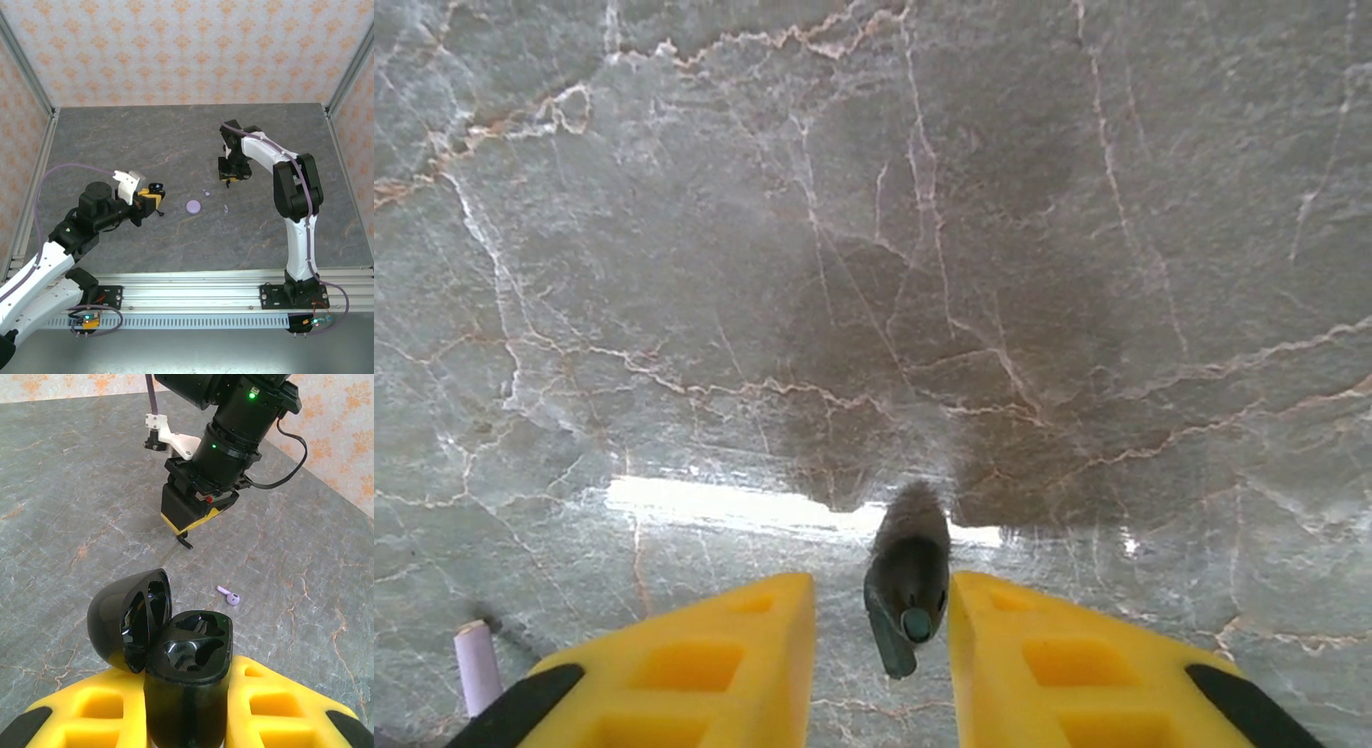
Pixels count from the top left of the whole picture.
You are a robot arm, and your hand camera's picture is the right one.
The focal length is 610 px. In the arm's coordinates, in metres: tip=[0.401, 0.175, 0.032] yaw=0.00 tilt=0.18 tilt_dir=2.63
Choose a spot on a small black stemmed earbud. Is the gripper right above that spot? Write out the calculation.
Small black stemmed earbud: pixel (910, 592)
Spot straight below the gripper: (884, 587)
Offset right in the image ≈ 0.005 m
Offset up in the image ≈ 0.000 m
Image right, in the arm's axes = (cos(yaw), sin(yaw)) = (cos(0.00), sin(0.00)) = (1.000, 0.000)
Image up, in the arm's axes = (-sin(yaw), cos(yaw)) = (0.000, 1.000)
Move = offset right · image right + offset up · image up = 0.005 · (1.000, 0.000) + 0.000 · (0.000, 1.000) = (0.005, 0.000) m
Goal = tip + move = (0.401, 0.175) + (0.005, 0.000) = (0.406, 0.175) m
Distance to move = √(0.005² + 0.000²) = 0.005 m
Lined up (within 0.02 m)? 0.005 < 0.02, so yes
